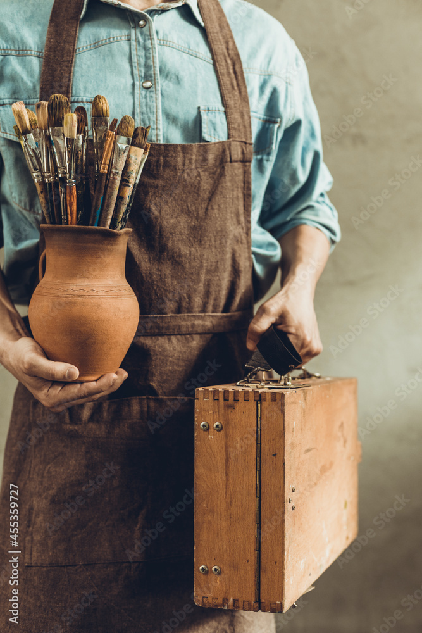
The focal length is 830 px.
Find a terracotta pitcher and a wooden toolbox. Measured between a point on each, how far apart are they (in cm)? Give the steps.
Terracotta pitcher: at (85, 299), depth ≈ 104.2 cm
Wooden toolbox: at (272, 489), depth ≈ 102.6 cm
Offset across the image ≈ 33.3 cm
Depth offset = 104.2 - 102.6 = 1.6 cm
Total distance = √(offset across the image² + depth offset²) = √(33.3² + 1.6²) = 33.3 cm
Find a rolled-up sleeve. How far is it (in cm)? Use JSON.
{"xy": [299, 168], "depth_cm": 137.6}
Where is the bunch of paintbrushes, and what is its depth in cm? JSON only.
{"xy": [70, 161], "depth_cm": 105.5}
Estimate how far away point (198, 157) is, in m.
1.210
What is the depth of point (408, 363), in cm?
186.8
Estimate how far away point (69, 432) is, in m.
1.184
